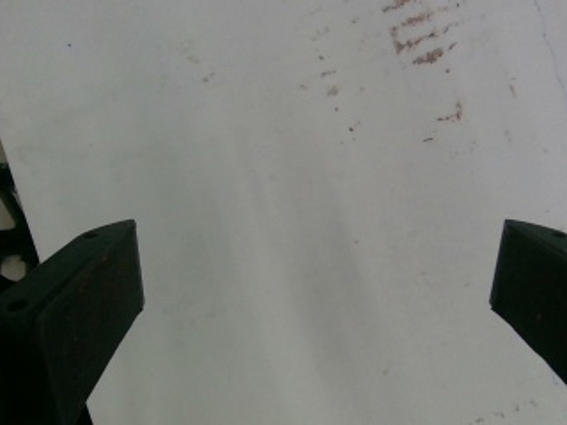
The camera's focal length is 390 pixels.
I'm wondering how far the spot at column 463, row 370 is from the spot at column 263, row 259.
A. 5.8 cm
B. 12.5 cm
B
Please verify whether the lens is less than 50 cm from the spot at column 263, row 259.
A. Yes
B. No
A
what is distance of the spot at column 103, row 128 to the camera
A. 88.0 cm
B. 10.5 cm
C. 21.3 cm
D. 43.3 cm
C
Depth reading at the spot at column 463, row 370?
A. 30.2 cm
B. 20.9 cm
B
